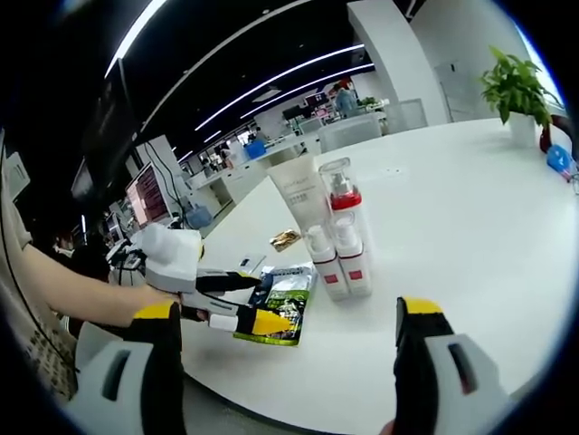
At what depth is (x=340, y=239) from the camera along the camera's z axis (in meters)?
0.188

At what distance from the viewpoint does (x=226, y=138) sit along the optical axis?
5303 mm

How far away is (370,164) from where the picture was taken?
0.627 metres

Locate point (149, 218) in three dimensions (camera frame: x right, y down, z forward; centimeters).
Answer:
(-58.3, 0.8, 65.4)

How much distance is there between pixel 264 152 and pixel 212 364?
299.9cm

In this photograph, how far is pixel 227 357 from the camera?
215mm

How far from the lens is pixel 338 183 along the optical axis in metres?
0.207

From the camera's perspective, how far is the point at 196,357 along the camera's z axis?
226mm

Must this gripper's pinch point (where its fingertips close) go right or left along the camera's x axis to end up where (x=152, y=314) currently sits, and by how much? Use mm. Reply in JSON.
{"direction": "left", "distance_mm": 84}

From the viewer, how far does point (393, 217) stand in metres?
0.335

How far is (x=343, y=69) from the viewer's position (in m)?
4.146

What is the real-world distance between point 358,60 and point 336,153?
5.325 metres

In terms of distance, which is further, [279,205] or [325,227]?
[279,205]

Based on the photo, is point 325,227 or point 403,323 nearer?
point 403,323

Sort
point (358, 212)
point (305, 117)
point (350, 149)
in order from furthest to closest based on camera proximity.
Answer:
point (305, 117)
point (350, 149)
point (358, 212)

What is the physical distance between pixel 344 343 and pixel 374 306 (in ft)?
0.200

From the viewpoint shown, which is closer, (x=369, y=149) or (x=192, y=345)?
(x=192, y=345)

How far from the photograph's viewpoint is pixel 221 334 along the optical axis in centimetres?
26.1

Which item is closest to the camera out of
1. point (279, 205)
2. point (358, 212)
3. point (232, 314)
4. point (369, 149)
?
point (232, 314)

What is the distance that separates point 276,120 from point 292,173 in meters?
5.837

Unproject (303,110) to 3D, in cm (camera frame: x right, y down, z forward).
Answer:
(41.9, -275.1, 434.3)

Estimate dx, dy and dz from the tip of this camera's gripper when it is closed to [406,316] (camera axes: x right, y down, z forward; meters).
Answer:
(0.050, -0.004, -0.054)

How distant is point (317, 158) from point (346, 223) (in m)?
0.945

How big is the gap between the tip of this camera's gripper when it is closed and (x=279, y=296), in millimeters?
179

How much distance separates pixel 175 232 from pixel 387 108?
1969 millimetres

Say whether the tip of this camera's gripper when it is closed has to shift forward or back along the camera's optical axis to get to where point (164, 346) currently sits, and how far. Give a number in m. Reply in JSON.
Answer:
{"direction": "back", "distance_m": 0.073}

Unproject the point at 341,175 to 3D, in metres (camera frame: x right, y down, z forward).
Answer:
(0.060, -0.046, 0.202)
